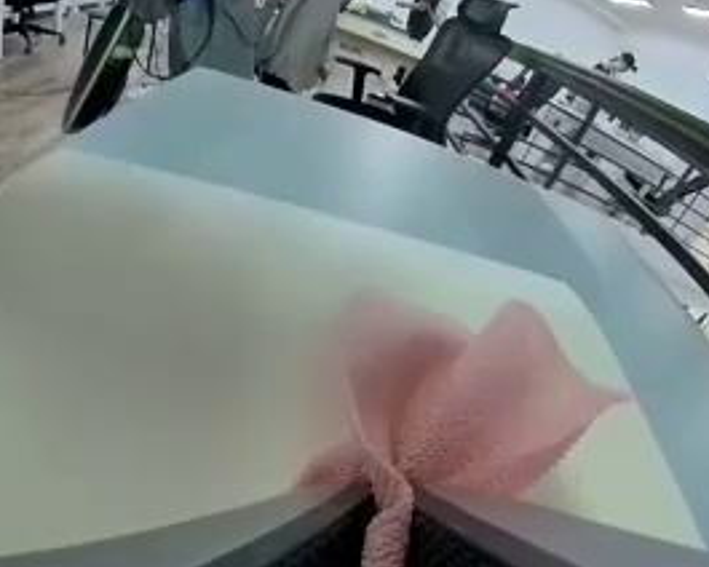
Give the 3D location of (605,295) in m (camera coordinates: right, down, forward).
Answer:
(0.304, 0.015, 0.435)

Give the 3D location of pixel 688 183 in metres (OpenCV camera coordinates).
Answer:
(3.387, -1.029, 3.274)

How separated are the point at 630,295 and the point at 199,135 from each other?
0.557m

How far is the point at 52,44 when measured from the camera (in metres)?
2.525

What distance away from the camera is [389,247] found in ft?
0.707

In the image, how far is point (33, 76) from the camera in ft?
6.694

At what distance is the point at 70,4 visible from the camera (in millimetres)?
3081

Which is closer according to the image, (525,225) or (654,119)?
(525,225)

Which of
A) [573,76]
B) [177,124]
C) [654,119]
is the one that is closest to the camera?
[177,124]

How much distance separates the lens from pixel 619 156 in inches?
129.41

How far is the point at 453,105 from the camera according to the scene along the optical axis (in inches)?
61.45

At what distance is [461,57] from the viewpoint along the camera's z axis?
1.555m

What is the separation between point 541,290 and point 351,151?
0.332 meters

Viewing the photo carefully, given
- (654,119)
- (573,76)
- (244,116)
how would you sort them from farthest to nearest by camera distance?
(573,76), (654,119), (244,116)

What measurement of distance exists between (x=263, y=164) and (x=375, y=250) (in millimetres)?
227

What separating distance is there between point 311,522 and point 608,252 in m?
0.641

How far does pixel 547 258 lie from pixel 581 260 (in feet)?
0.280

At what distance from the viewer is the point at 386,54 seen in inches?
74.12

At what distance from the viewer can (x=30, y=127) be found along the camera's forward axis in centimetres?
162.9

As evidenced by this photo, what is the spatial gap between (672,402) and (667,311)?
23.6 cm

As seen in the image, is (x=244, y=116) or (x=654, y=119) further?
(x=654, y=119)

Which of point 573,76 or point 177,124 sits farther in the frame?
point 573,76

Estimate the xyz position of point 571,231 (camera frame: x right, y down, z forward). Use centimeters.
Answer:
(33.8, -8.2, 57.5)
